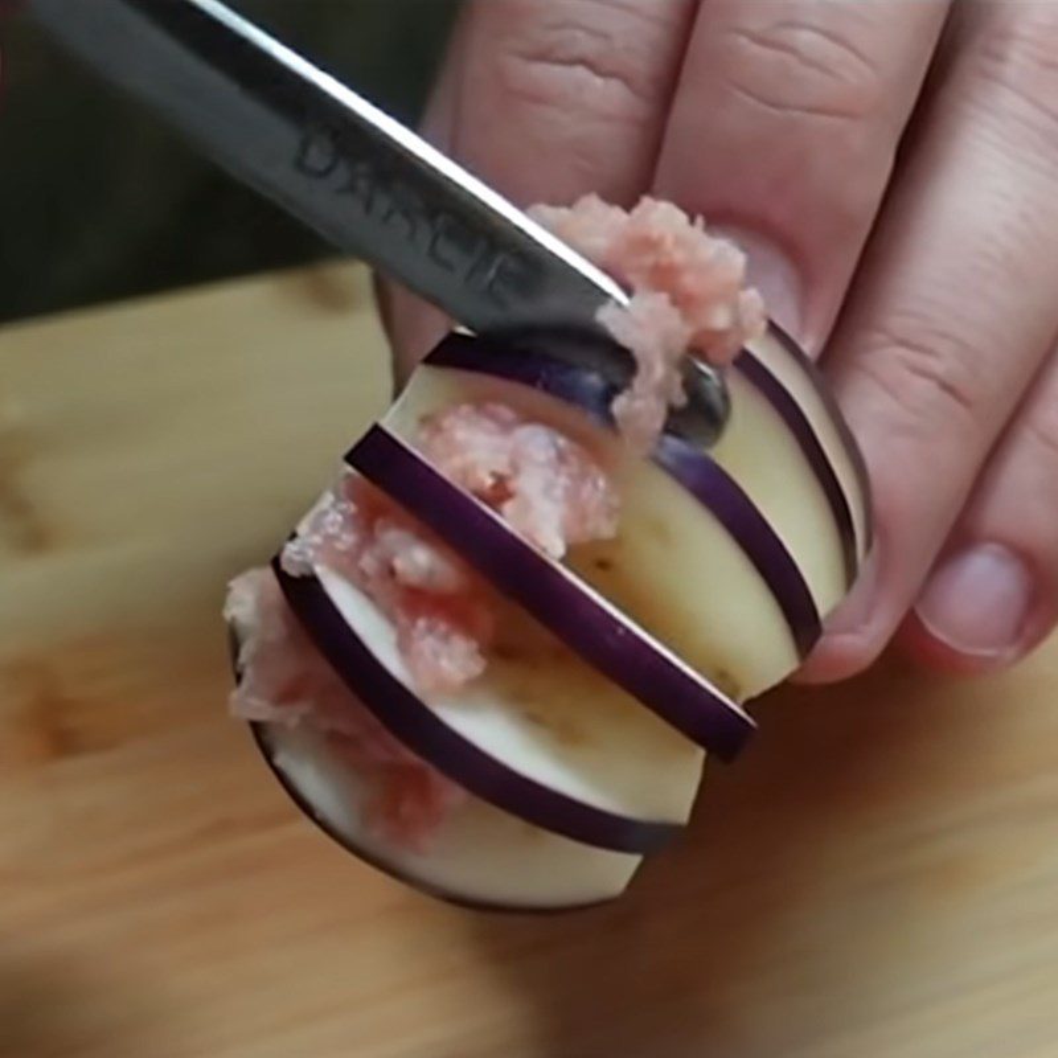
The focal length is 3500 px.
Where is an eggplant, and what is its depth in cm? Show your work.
Pixel: (585, 624)
Endpoints: (363, 857), (817, 376)
Apparent span = √((817 - 363)² + (857 - 376)²) = 661 px
Real span ≈ 4.6 cm
Depth = focal length · real span / apparent span = 3500 · 4.6 / 661 = 24.4 cm
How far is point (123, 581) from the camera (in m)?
0.318
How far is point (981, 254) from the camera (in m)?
0.290
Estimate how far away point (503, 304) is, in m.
0.244
